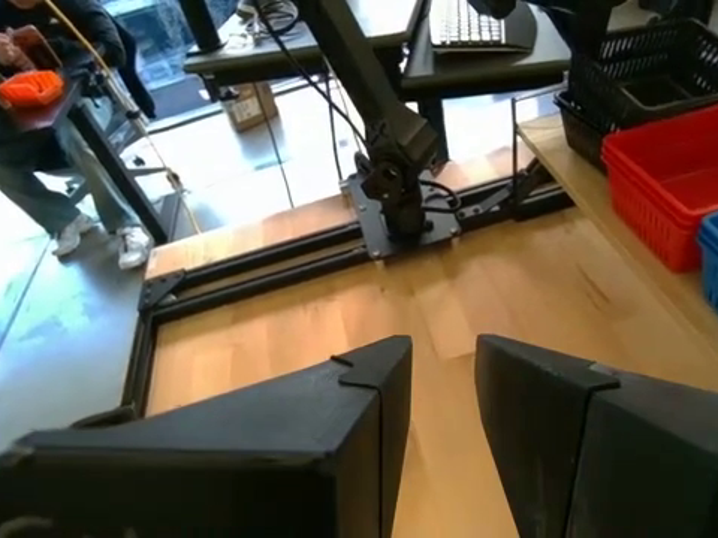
Range to pixel x=30, y=363?
1) 9.0 inches
2) 40.0 inches
3) 19.0 inches
4) 84.3 inches
4
Can you measure pixel x=286, y=289 to pixel x=30, y=363?
1) 16.7 inches
2) 35.7 inches
3) 76.5 inches
3
Which object lies further away from the lens, pixel x=522, y=486 or pixel x=33, y=328?
1) pixel x=522, y=486
2) pixel x=33, y=328
2
Roughly how far is pixel x=495, y=260 from pixel x=24, y=266 in the actual scene?
1) 115.5 inches
2) 58.3 inches
3) 14.9 inches
4) 29.5 inches
1
Which sits in front relative to the camera, pixel x=24, y=266 or pixel x=495, y=260?
1) pixel x=24, y=266
2) pixel x=495, y=260
2
Distance of pixel x=246, y=338 from the lens?
1) 63.1 inches
2) 26.2 inches
3) 40.6 inches
2
Let me know the depth of pixel x=286, y=289.
1) 28.4 inches
2) 15.8 inches
3) 4.9 inches
4) 8.8 inches
1
